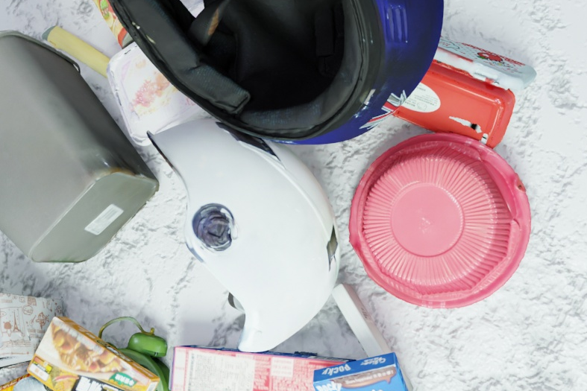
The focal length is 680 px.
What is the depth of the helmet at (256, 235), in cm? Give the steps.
Edges: (192, 121), (298, 332)
Physical size ~ 24.8 cm
Size in the image = sqrt((298 - 192)**2 + (332 - 121)**2) = 236 px
Depth = focal length * physical size / size in the image = 680 * 24.8 / 236 = 71.5 cm
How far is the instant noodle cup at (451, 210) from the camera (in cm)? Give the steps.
Edges: (349, 221), (530, 221)
Physical size ~ 19.0 cm
Size in the image = 530 - 349 = 181 px
Depth = focal length * physical size / size in the image = 680 * 19.0 / 181 = 71.4 cm
